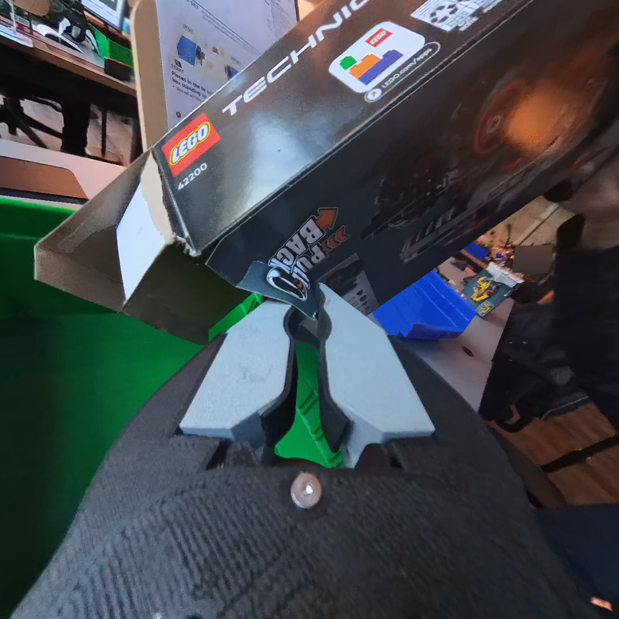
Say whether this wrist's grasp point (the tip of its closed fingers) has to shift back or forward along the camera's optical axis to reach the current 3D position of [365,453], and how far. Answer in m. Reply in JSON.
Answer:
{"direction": "back", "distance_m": 0.093}

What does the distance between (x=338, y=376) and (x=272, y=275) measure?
0.189 feet

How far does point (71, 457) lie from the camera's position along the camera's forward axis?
0.174 meters

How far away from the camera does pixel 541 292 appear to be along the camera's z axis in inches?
115.23

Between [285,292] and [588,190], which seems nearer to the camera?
[285,292]

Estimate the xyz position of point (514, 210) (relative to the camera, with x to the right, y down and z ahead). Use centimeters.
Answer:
(14.9, -7.2, 18.9)

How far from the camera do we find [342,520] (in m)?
0.046

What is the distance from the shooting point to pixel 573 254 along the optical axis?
0.819 feet

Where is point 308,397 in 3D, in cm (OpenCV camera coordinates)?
(-0.1, 7.3, 21.5)

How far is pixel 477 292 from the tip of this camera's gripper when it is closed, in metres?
1.008

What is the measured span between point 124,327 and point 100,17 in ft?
8.304

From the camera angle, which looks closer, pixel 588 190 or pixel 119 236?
pixel 119 236

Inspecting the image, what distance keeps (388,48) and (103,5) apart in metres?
2.648

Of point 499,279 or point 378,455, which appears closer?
point 378,455

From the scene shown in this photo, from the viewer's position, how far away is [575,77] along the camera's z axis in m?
0.117

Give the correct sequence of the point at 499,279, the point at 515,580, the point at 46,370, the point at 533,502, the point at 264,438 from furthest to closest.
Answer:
the point at 499,279 > the point at 533,502 > the point at 46,370 > the point at 264,438 > the point at 515,580

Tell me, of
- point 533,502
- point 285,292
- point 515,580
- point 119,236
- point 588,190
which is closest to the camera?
point 515,580

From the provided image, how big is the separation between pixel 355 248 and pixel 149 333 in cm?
23.7

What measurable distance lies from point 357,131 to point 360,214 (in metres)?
0.036

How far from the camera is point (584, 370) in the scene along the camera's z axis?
0.279m

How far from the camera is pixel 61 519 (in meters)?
0.153

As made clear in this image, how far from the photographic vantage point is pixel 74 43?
4.287ft

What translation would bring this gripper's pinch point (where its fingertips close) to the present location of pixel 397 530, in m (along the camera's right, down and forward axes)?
(0.016, 0.053, -0.107)

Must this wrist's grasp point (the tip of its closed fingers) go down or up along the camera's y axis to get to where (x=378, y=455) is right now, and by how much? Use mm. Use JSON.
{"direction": "down", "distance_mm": 48}

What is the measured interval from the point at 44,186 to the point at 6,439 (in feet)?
1.198

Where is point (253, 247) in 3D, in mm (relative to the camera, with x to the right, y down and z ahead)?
(-23, -26, 110)

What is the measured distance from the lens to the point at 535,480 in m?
0.512
